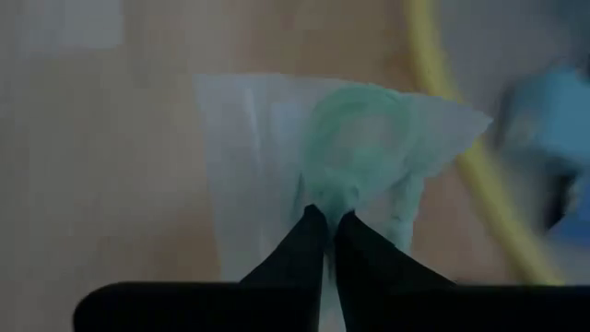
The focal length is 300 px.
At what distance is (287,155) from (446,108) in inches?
3.75

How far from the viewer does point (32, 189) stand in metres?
0.131

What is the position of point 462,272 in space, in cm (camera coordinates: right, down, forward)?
(8.9, 5.7, 16.1)

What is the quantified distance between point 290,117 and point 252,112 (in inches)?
0.78

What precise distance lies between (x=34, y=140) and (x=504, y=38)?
0.257 metres

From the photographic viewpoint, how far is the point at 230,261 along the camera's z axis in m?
0.142

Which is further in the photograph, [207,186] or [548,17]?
[548,17]

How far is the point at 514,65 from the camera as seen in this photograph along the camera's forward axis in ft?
0.589

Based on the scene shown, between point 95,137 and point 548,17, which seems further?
point 548,17

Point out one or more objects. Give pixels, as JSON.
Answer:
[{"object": "white see-through packet", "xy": [355, 158]}]

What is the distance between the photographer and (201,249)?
14.0 centimetres

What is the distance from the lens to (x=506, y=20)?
0.182 m

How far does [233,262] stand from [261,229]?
0.020 meters

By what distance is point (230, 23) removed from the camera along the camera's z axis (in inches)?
6.01

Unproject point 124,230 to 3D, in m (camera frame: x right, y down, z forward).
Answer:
(-0.078, 0.028, 0.135)

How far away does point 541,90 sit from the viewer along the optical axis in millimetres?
169

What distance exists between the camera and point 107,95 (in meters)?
0.139
